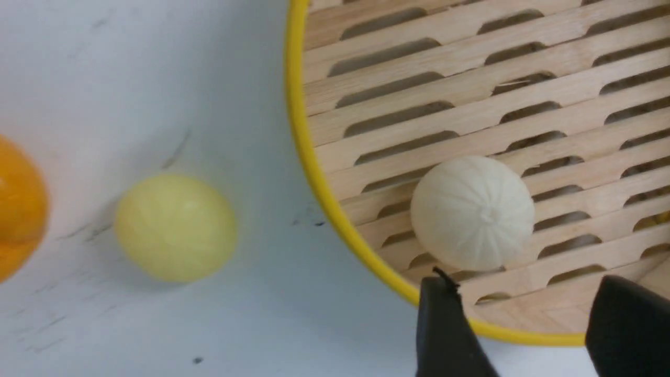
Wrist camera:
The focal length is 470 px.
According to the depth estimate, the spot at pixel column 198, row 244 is twenty-one centimetres from the camera.
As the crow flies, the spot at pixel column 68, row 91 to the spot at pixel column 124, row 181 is five centimetres.
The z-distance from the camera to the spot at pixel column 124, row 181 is twenty-four centimetres.
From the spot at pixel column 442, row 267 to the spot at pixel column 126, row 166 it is sixteen centimetres.
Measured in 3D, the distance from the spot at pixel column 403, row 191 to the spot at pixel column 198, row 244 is nine centimetres.
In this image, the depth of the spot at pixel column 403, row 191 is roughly twenty-one centimetres.
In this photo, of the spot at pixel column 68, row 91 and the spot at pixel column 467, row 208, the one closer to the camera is the spot at pixel column 467, row 208.
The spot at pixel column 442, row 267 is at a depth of twenty-one centimetres.
